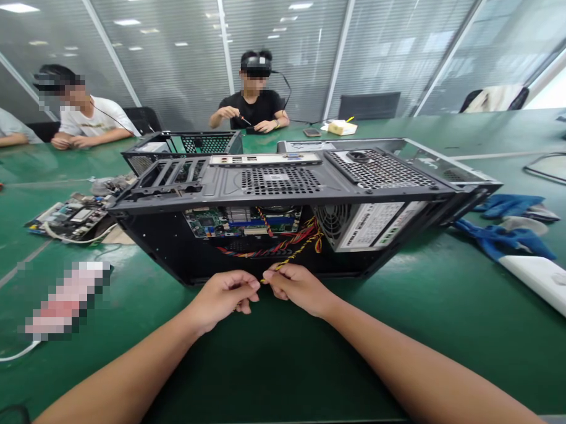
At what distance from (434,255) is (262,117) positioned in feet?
4.946

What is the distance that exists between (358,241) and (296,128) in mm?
1370

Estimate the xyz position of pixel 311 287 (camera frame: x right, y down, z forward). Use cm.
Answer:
(4.0, 14.9, 29.3)

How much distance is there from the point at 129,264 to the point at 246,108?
1514mm

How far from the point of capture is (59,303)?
30.3 centimetres

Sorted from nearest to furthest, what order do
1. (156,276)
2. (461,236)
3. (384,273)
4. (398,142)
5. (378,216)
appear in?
1. (378,216)
2. (156,276)
3. (384,273)
4. (461,236)
5. (398,142)

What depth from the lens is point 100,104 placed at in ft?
3.730

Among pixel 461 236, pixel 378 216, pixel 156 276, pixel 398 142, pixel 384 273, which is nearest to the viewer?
pixel 378 216

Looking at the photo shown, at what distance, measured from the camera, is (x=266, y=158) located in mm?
291

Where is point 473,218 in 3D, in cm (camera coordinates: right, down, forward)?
(49.8, 2.4, 62.3)

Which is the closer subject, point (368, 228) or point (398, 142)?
point (368, 228)

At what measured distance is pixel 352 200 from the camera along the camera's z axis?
21.0cm

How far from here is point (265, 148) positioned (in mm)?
1270

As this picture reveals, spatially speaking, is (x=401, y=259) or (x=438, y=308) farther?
(x=401, y=259)

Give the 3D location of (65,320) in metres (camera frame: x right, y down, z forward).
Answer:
(-0.343, 0.230, 0.243)

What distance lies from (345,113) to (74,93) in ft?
6.335

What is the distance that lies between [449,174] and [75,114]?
7.081 feet

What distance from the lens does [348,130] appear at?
3.971ft

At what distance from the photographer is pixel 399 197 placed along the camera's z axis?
8.51 inches

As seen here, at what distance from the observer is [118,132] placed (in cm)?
119.9

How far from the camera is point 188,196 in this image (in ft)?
0.607

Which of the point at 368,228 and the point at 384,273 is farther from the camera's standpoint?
the point at 384,273

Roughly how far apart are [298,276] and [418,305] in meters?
0.225
